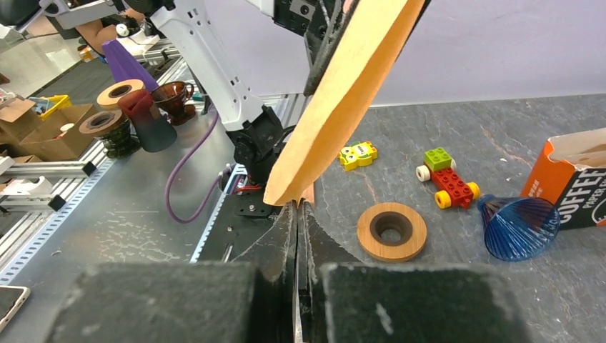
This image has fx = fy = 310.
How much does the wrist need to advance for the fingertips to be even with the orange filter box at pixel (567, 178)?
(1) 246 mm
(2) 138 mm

(2) 138 mm

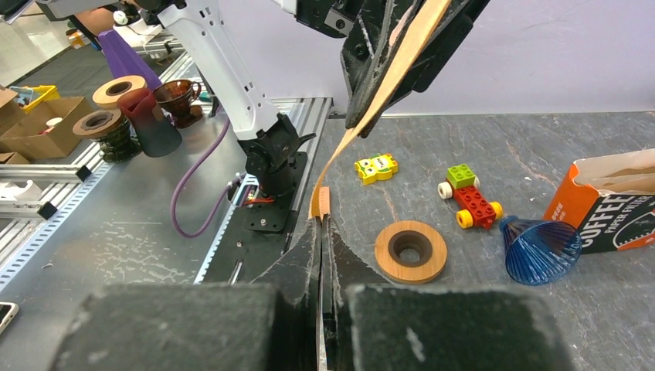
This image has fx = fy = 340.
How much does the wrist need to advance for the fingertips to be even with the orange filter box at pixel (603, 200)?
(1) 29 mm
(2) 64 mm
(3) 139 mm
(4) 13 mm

(3) 139 mm

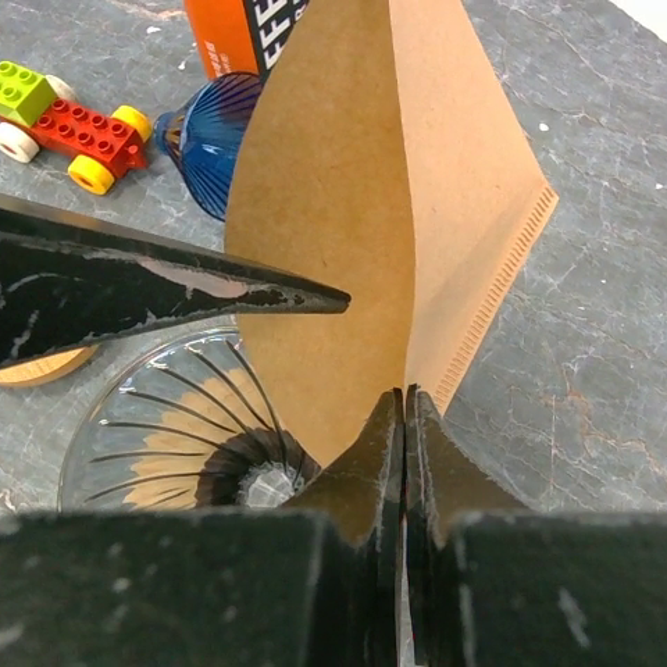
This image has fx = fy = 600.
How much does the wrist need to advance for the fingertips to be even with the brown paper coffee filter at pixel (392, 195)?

21 mm

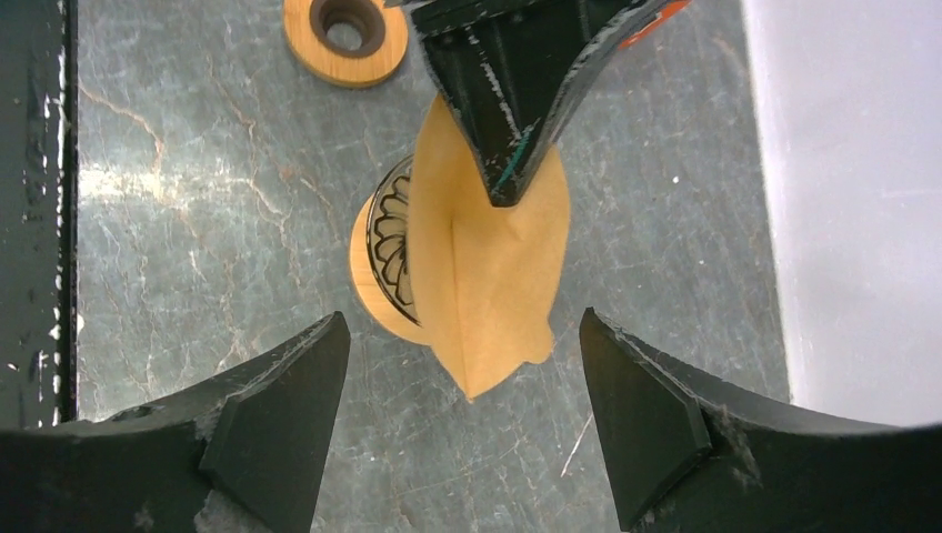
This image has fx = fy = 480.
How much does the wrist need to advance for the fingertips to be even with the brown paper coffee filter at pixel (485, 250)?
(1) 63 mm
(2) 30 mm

(1) 63 mm

